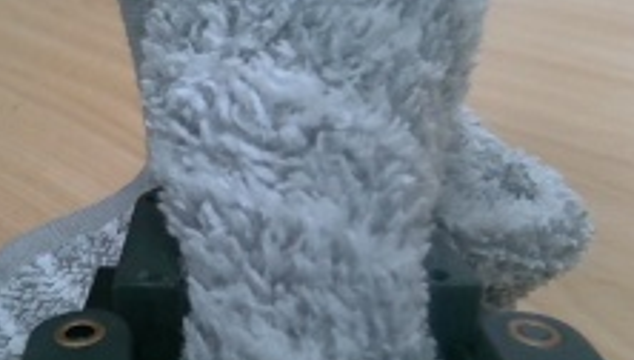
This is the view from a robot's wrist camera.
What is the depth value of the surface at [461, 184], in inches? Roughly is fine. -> 5 in
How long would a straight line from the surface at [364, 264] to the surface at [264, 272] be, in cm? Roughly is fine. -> 1 cm
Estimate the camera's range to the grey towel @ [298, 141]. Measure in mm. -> 75 mm
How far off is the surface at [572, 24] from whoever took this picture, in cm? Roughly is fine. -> 29 cm
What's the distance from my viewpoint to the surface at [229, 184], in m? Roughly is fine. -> 0.07 m
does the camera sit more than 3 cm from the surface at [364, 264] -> Yes
